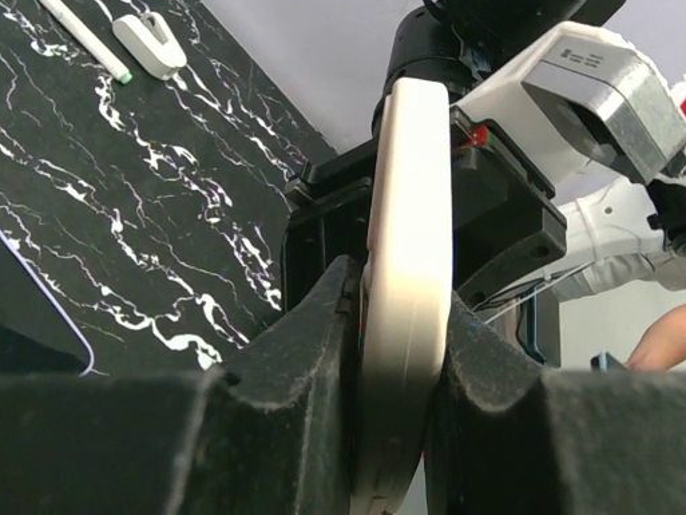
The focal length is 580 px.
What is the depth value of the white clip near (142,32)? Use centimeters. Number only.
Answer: 54.1
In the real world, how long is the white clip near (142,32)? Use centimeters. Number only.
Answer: 6.4
